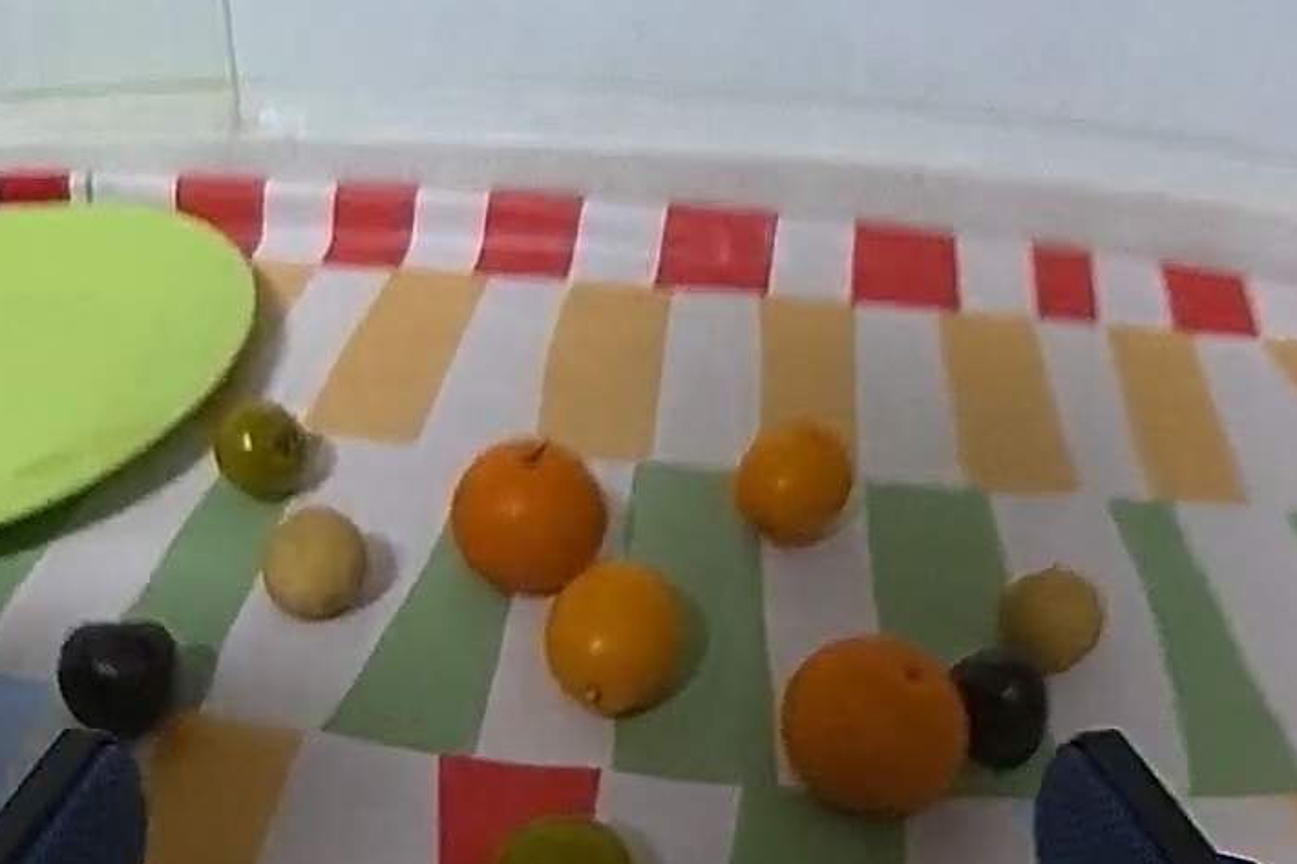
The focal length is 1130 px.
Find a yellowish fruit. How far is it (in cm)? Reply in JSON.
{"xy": [315, 565], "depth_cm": 27.5}
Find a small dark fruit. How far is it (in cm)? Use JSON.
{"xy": [1005, 696], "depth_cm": 23.7}
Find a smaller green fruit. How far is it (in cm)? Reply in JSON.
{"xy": [263, 448], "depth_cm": 30.9}
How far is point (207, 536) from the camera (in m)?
0.31
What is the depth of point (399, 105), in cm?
44.7
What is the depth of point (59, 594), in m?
0.28
